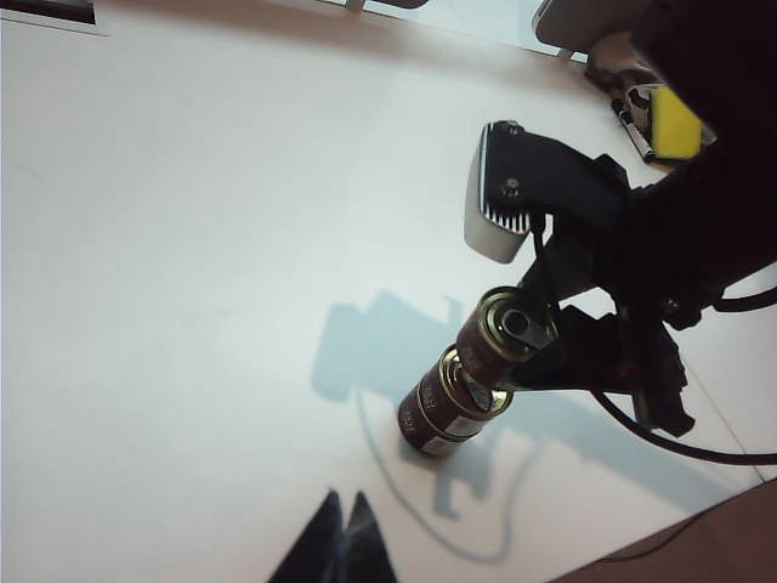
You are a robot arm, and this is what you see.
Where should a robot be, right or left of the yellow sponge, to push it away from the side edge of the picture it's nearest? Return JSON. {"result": "right"}
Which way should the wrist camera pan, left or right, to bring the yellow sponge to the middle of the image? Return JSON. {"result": "right"}
